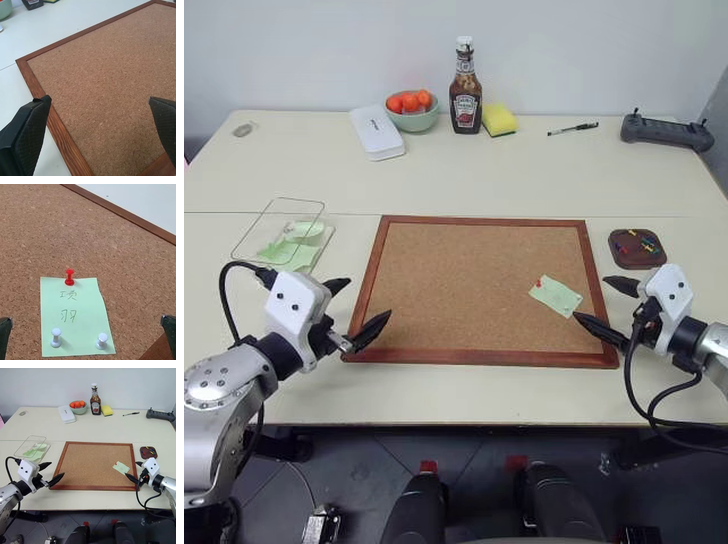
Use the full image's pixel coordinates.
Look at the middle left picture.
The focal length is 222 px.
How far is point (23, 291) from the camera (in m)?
0.182
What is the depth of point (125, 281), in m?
0.201
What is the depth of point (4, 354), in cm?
9.2
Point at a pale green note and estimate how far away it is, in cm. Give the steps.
Pixel: (76, 316)
Edge pixels: (40, 317), (106, 316)
Span in pixels = sqrt((106 - 40)^2 + (317 - 316)^2) = 66 px
True span ≈ 5.0 cm
Distance from the camera = focal length * true span / span in pixels = 222 * 5.0 / 66 = 16.8 cm
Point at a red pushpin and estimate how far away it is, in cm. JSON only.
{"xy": [69, 276], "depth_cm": 18.8}
